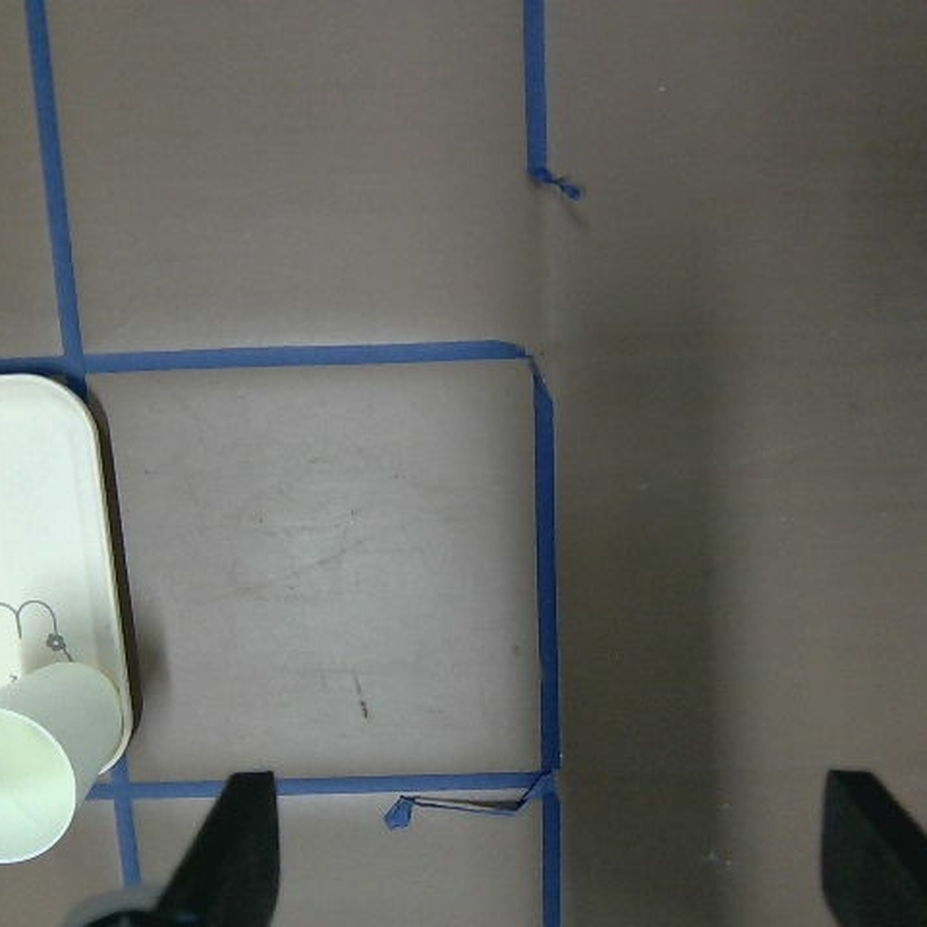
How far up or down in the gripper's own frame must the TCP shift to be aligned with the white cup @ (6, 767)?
Down 131 millimeters.
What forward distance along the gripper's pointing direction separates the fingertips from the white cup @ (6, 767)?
286 millimeters.
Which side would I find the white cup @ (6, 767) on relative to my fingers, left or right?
Left.
